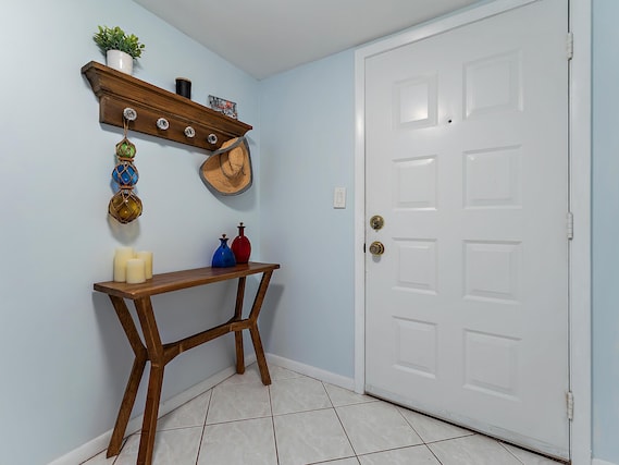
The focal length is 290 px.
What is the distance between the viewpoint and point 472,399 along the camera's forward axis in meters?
1.44

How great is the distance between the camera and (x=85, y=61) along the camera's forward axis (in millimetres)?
1263

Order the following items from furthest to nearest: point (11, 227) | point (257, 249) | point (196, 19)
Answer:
1. point (257, 249)
2. point (196, 19)
3. point (11, 227)

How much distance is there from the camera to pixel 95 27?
1.29 m

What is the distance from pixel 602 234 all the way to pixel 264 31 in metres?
1.89

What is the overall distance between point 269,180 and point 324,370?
137 centimetres

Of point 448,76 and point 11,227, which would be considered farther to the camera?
point 448,76

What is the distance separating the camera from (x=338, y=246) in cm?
186

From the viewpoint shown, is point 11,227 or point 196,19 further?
point 196,19

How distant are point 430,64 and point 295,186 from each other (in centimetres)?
105

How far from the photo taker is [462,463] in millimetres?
1247

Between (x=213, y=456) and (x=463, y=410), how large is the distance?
3.96 feet

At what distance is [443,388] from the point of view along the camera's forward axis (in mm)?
1522

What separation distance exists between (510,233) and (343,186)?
916 millimetres

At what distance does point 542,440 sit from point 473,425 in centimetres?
27

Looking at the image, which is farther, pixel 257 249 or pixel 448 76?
pixel 257 249

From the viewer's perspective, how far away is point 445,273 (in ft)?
4.94

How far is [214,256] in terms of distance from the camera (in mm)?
1747

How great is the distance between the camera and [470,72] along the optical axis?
143cm

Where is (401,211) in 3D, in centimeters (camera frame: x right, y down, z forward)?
(52, -11, 163)

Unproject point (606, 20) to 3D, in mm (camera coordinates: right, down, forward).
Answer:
(1174, -837, 1146)

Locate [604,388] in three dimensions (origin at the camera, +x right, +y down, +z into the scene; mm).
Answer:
(1192, 629, 1173)

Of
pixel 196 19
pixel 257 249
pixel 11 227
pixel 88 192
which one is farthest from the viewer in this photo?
pixel 257 249
